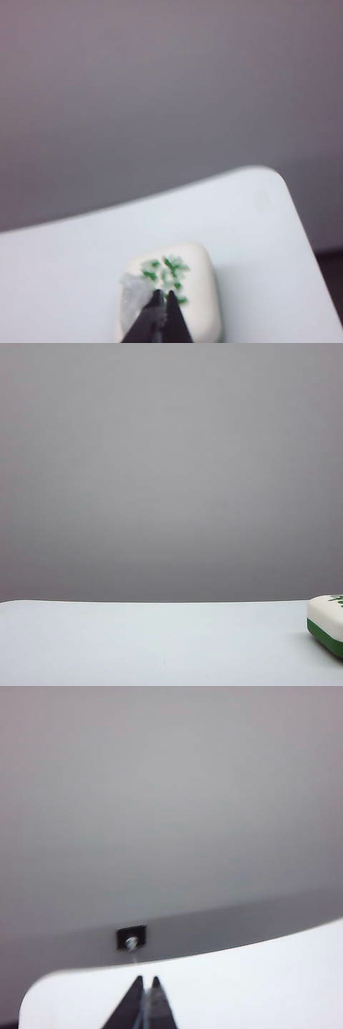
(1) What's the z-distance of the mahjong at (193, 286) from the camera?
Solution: around 273mm
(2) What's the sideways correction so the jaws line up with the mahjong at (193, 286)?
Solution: right 6mm
